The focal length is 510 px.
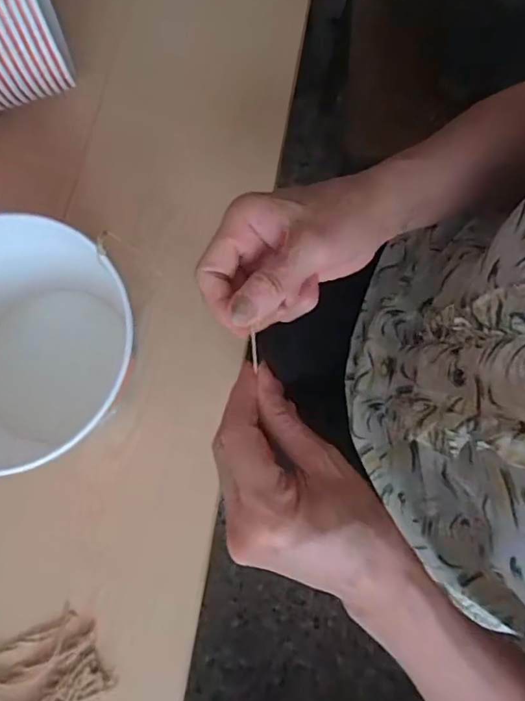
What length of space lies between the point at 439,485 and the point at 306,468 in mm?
161

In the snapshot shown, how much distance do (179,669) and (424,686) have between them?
0.241 m

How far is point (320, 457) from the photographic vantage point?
0.302 m

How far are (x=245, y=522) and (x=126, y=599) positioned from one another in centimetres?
30.1

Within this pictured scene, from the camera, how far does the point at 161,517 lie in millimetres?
580

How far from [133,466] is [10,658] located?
0.215 metres

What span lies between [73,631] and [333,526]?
0.253 meters

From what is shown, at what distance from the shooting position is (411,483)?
1.436 ft

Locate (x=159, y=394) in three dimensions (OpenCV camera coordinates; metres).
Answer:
(-0.130, 0.047, 0.634)

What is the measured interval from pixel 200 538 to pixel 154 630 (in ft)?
0.323

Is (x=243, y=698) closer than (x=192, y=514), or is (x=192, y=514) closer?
(x=192, y=514)

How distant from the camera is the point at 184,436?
2.071 feet

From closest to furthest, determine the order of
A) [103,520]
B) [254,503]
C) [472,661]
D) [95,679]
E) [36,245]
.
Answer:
[254,503] < [472,661] < [36,245] < [95,679] < [103,520]

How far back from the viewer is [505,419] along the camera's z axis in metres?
0.305

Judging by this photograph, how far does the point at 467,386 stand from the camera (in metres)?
0.348

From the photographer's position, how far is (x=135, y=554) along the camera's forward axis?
547mm

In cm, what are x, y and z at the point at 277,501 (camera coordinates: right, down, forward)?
(0.5, 7.2, 27.4)

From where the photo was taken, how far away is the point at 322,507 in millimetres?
285

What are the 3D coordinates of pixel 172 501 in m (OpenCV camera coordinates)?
(-0.103, 0.160, 0.594)

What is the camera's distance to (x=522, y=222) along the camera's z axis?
31.4 centimetres

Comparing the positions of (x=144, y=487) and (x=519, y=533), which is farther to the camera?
(x=144, y=487)

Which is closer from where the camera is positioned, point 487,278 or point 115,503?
point 487,278

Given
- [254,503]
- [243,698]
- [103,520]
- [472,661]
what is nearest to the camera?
[254,503]
